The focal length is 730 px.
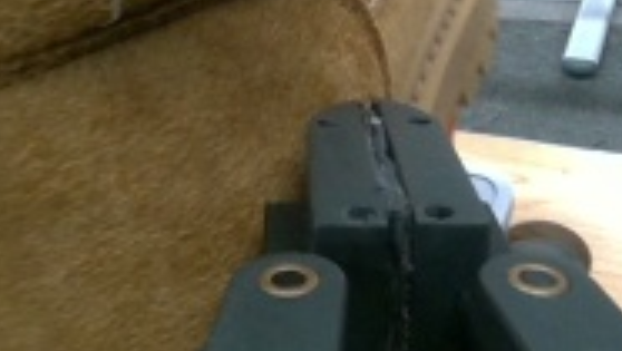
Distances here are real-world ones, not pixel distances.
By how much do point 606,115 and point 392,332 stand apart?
138.7 cm

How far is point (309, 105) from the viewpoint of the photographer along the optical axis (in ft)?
0.403

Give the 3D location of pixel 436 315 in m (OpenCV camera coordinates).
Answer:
(0.014, 0.015, 0.081)

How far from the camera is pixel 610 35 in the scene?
4.964ft

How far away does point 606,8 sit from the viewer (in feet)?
5.002

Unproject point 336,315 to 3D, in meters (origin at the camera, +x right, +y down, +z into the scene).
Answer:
(0.002, 0.012, 0.067)

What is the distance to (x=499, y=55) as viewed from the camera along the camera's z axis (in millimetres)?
1529

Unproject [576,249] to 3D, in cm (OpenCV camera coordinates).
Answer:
(13.7, 3.7, 37.9)

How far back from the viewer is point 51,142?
0.112 metres

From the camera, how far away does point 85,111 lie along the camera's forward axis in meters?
0.112

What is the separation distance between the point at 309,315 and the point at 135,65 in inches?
2.52

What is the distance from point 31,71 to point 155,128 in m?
0.022

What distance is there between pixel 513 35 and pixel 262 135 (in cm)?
155.2

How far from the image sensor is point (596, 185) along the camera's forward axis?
0.408m

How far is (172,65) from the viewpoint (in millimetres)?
119

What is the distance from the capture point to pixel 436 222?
7.9 cm

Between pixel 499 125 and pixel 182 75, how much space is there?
1324 mm
